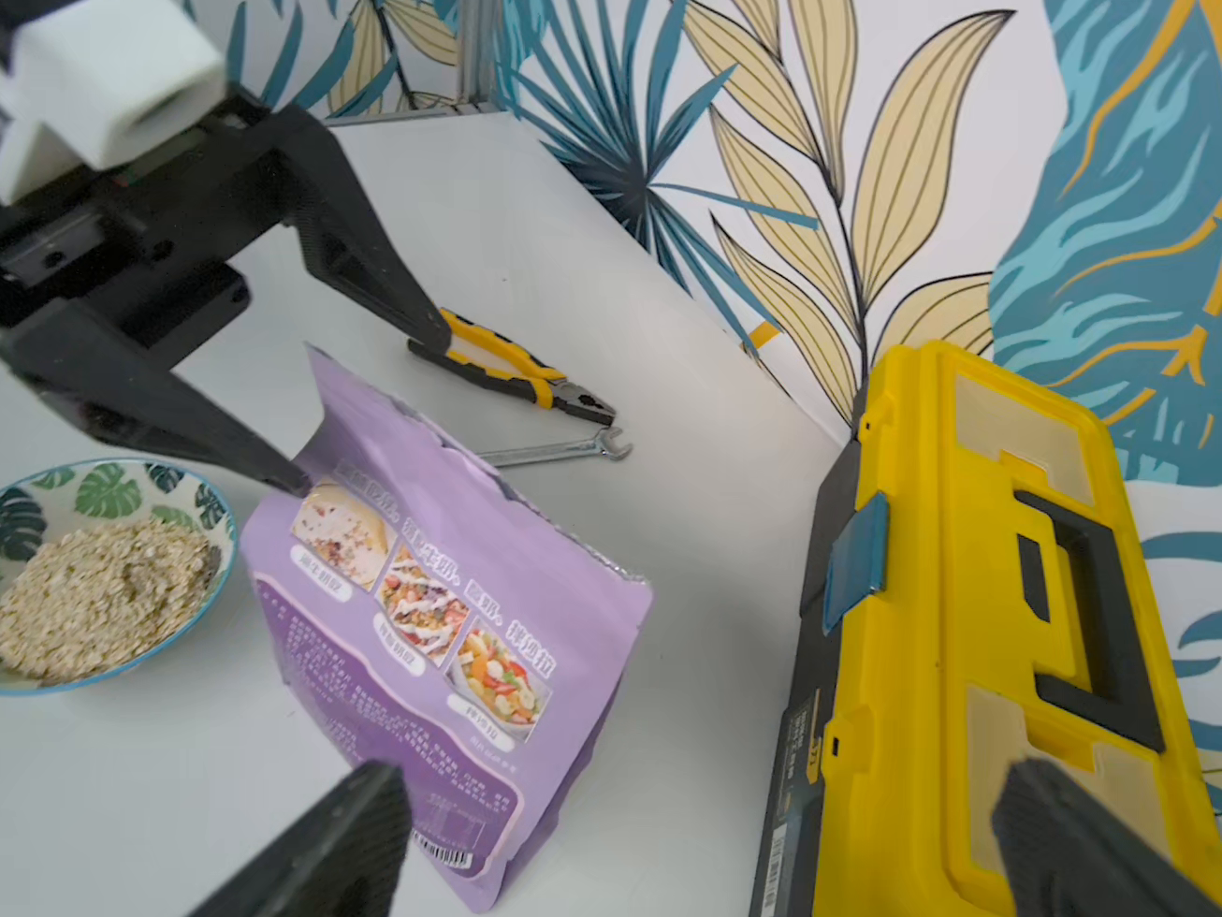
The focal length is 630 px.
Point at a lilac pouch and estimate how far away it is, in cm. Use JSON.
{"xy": [453, 626], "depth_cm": 24.8}
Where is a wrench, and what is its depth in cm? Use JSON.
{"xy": [603, 447], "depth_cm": 52.2}
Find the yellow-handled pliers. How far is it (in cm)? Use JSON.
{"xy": [528, 377], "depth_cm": 53.4}
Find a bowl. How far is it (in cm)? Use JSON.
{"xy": [110, 490], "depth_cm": 35.1}
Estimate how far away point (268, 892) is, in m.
0.069
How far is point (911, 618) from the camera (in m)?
0.297
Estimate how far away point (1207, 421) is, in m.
0.431
